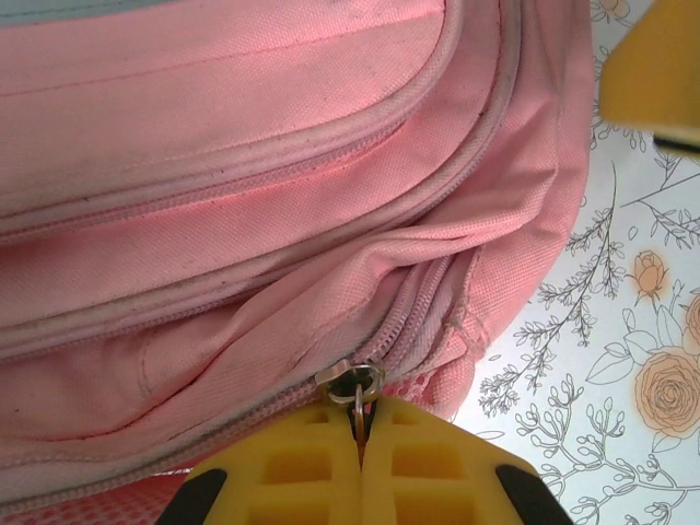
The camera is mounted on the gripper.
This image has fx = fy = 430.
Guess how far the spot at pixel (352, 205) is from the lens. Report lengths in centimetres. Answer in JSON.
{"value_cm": 12.5}
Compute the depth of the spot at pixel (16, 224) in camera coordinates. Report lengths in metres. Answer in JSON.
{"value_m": 0.106}
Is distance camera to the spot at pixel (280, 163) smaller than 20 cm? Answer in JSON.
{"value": true}
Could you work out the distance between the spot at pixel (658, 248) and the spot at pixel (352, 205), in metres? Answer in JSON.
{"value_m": 0.164}
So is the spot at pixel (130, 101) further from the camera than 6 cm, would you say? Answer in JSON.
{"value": true}
